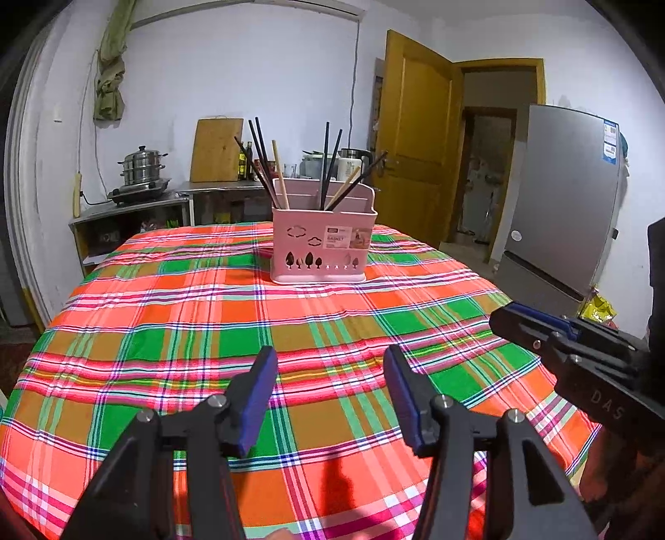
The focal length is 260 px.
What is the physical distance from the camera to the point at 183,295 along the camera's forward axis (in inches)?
11.83

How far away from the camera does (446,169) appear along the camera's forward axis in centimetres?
178.1

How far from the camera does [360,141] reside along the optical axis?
1761mm

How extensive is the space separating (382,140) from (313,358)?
1624mm

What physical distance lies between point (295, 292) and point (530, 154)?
47.66 inches

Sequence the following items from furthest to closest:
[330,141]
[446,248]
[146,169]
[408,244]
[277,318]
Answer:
1. [446,248]
2. [330,141]
3. [146,169]
4. [408,244]
5. [277,318]

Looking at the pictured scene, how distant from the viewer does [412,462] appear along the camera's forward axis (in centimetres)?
14.7

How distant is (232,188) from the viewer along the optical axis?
1.17 m

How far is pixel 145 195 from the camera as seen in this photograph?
0.99m

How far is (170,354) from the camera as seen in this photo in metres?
0.21

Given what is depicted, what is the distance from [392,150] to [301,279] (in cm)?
152.3

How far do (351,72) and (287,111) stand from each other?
2.022 feet

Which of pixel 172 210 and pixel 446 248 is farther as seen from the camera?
pixel 446 248

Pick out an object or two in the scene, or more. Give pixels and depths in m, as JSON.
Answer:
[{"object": "steamer pot", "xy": [141, 166], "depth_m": 0.988}, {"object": "plaid tablecloth", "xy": [316, 320], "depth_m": 0.294}]

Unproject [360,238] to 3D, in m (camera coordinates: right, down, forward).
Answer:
(0.045, -0.066, 0.359)

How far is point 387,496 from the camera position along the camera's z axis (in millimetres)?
123

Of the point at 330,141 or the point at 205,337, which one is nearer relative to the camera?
the point at 205,337

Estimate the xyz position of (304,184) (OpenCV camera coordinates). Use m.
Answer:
(-0.040, -0.163, 0.390)
